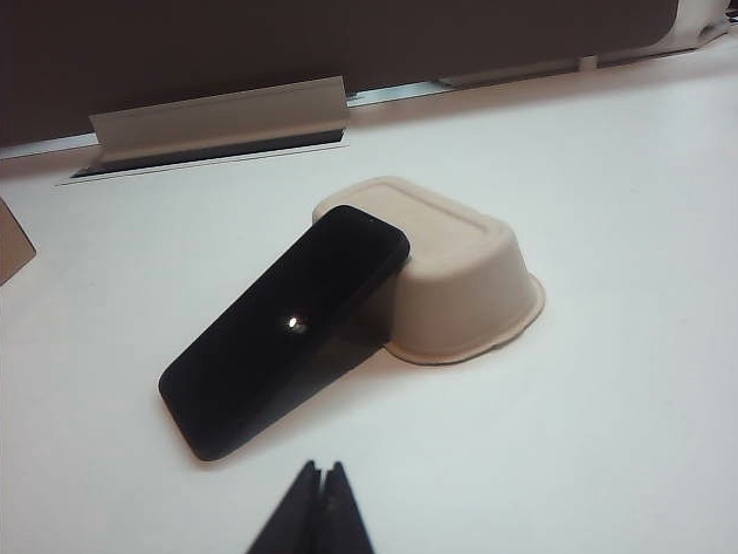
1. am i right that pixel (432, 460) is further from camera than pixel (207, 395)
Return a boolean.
false
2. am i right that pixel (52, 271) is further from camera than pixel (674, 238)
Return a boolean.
true
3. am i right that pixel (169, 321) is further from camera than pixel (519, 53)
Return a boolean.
false
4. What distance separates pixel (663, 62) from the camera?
67.3 cm
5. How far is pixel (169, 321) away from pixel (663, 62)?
66.5 cm
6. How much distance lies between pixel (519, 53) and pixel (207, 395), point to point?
60.5 cm
